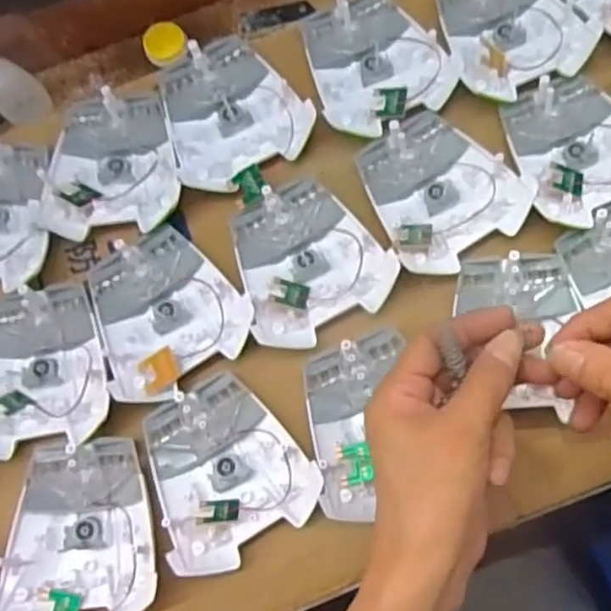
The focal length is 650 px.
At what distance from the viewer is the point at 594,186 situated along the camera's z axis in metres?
0.425

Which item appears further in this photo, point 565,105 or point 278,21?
point 278,21

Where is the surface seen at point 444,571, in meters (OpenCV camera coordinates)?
(0.064, 0.123, 0.288)

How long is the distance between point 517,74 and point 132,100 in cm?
27.7

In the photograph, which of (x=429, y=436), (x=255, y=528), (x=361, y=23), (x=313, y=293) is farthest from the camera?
(x=361, y=23)

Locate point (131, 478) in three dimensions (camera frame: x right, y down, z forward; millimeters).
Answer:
(-108, 111, 426)

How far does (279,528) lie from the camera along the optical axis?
403 mm

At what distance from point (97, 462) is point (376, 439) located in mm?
203

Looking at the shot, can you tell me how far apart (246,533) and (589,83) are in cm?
38.4

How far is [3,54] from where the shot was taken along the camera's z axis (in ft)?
1.682

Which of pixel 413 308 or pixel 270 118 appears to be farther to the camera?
pixel 270 118

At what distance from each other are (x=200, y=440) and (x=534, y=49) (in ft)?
1.172

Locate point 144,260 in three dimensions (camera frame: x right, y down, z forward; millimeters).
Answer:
(-107, -29, 466)

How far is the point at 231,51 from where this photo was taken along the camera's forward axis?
499 mm

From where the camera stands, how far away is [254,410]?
1.403 feet

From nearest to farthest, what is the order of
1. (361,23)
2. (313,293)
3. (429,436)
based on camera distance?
(429,436), (313,293), (361,23)

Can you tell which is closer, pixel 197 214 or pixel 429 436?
pixel 429 436

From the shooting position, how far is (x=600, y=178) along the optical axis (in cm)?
42.7

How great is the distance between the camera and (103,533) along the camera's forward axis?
425mm

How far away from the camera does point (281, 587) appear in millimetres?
400

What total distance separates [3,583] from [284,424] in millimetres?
192

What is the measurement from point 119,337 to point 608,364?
308mm

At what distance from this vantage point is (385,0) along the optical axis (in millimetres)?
493
